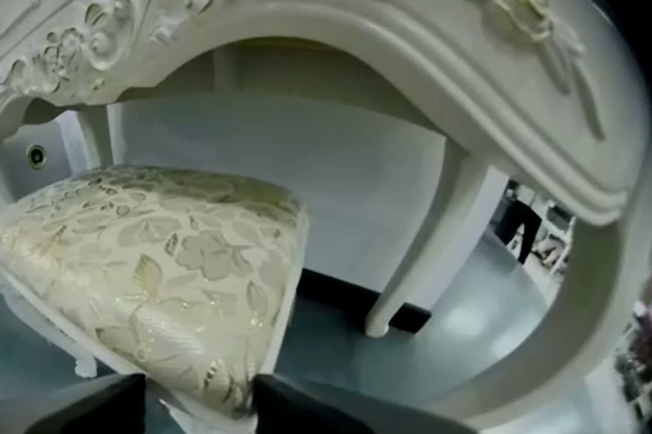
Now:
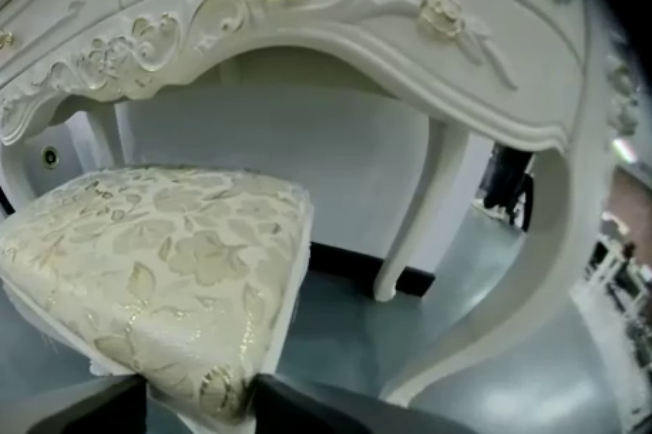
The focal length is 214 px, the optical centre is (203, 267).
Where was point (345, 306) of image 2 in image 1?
[334, 339]
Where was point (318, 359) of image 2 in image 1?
hidden
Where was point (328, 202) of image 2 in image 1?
[325, 229]
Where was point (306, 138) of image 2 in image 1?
[307, 158]
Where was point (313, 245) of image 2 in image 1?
[306, 271]
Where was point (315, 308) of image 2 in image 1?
[301, 340]
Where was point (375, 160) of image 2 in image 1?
[380, 187]
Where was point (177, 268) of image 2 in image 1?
moved
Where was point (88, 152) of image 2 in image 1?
[80, 153]
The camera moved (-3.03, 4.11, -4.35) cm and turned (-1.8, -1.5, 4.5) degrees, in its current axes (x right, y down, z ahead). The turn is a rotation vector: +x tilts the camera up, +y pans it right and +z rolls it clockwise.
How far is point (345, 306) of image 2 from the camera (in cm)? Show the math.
Match in image 1: (334, 339)
Lens distortion: too large to triangulate
Depth ≈ 56.2 cm
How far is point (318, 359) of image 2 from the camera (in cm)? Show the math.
Match in image 1: hidden, so can't triangulate
Depth ≈ 47.1 cm
